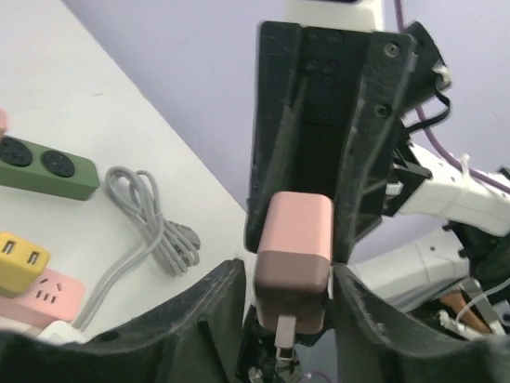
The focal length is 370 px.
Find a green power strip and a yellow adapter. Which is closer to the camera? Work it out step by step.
Green power strip: at (31, 166), depth ≈ 37.8 cm
Yellow adapter: at (22, 259), depth ≈ 27.6 cm
Compare the depths: 27.6 < 37.8
Closer: yellow adapter
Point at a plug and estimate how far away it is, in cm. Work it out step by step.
Location: (53, 297)
Edges: (32, 324), (50, 268)
Apparent size = √((50 − 32)² + (324 − 268)²) = 59 px
Physical size ≈ 5.1 cm
Depth = focal length × physical size / apparent size = 370 × 5.1 / 59 = 32.0 cm
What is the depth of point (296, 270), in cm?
12.6
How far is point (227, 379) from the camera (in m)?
0.111
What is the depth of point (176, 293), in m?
0.491
